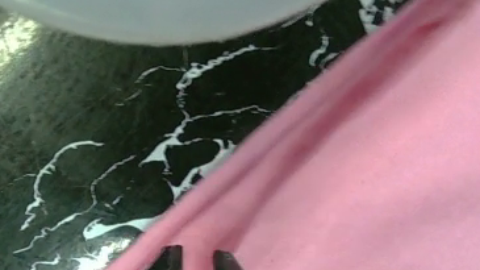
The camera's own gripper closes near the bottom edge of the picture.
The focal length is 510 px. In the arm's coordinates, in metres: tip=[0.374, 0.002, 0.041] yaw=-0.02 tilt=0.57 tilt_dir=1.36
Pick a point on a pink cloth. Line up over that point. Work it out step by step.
Pink cloth: pixel (429, 204)
Where the gripper would land: (188, 230)
Offset right in the picture ≈ 0.085 m
Offset up in the picture ≈ 0.009 m
Picture right, in the arm's axes = (cos(yaw), sin(yaw)) = (cos(-0.02), sin(-0.02)) = (1.000, -0.020)
Picture up, in the arm's axes = (-sin(yaw), cos(yaw)) = (0.020, 1.000)
Move = offset right × picture right + offset up × picture up = 0.085 × (1.000, -0.020) + 0.009 × (0.020, 1.000) = (0.085, 0.007) m
Target = tip + move = (0.374, 0.002) + (0.085, 0.007) = (0.459, 0.009) m
Length of the move = √(0.085² + 0.007²) = 0.085 m
Lined up before moving (within 0.02 m)? 0.085 ≥ 0.02, so no
